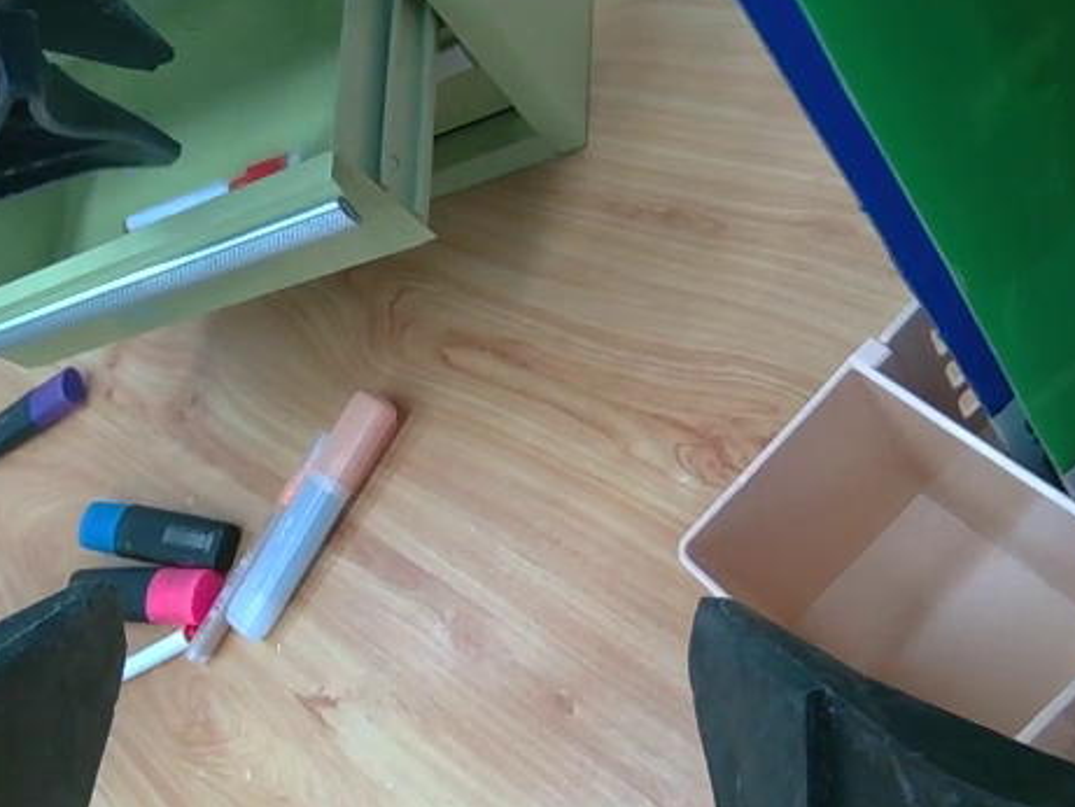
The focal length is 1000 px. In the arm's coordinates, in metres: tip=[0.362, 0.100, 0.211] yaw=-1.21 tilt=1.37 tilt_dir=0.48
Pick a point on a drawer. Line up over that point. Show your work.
Drawer: at (297, 22)
Spot straight below the gripper: (771, 793)
Gap right in the image ≈ -0.121 m
Gap up in the image ≈ 0.310 m
Image right, in the arm's axes = (cos(yaw), sin(yaw)) = (cos(-1.21), sin(-1.21)) = (0.353, -0.936)
Image up, in the arm's axes = (-sin(yaw), cos(yaw)) = (0.936, 0.353)
Move = gap right · image right + gap up · image up = -0.121 · (0.353, -0.936) + 0.310 · (0.936, 0.353) = (0.247, 0.223) m
New position = tip + move = (0.362, 0.100) + (0.247, 0.223) = (0.609, 0.323) m
Length of the move = √(0.247² + 0.223²) = 0.333 m
Already lined up (within 0.02 m)? 0.333 ≥ 0.02, so no
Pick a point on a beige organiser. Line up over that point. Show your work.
Beige organiser: at (882, 535)
Spot straight below the gripper: (771, 793)
Gap right in the image ≈ 0.046 m
Gap up in the image ≈ 0.071 m
Image right, in the arm's axes = (cos(yaw), sin(yaw)) = (cos(-1.21), sin(-1.21)) = (0.353, -0.936)
Image up, in the arm's axes = (-sin(yaw), cos(yaw)) = (0.936, 0.353)
Move = gap right · image right + gap up · image up = 0.046 · (0.353, -0.936) + 0.071 · (0.936, 0.353) = (0.083, -0.018) m
New position = tip + move = (0.362, 0.100) + (0.083, -0.018) = (0.445, 0.082) m
Length of the move = √(0.083² + (-0.018)²) = 0.085 m
Already lined up (within 0.02 m)? 0.085 ≥ 0.02, so no
